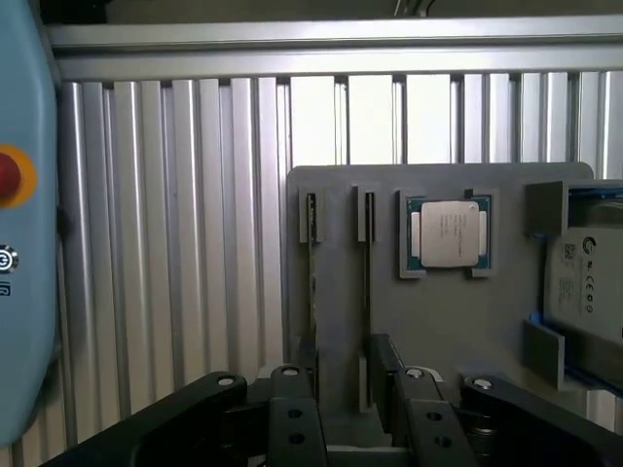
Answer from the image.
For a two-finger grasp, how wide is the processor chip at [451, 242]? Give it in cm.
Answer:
About 3.8 centimeters, judging by the image.
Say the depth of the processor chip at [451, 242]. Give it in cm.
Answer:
Somewhere near 24.5 centimeters.
